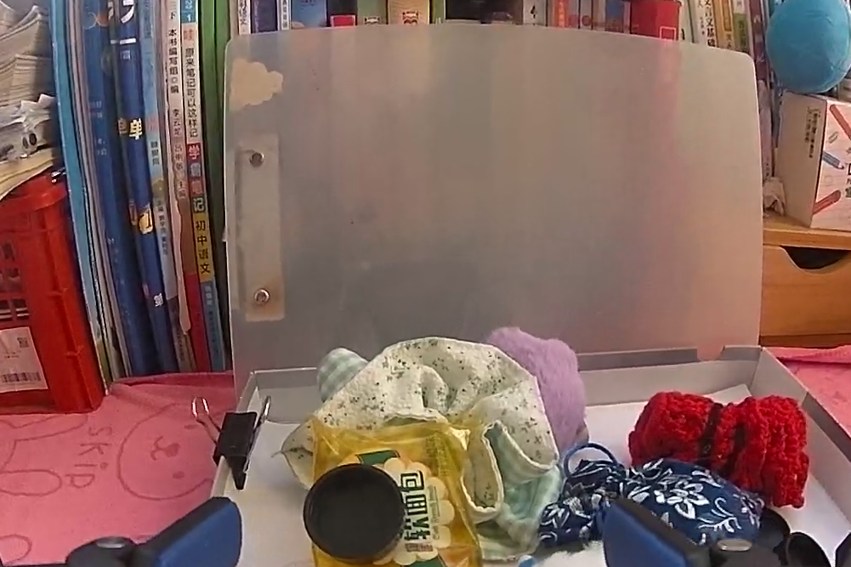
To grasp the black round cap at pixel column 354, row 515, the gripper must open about 3 cm.
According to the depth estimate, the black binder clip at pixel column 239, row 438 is 28 cm from the camera.
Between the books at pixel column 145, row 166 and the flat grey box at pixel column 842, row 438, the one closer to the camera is the flat grey box.
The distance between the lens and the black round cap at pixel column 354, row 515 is 21 cm.
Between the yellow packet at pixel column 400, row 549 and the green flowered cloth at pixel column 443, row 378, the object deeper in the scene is the green flowered cloth.
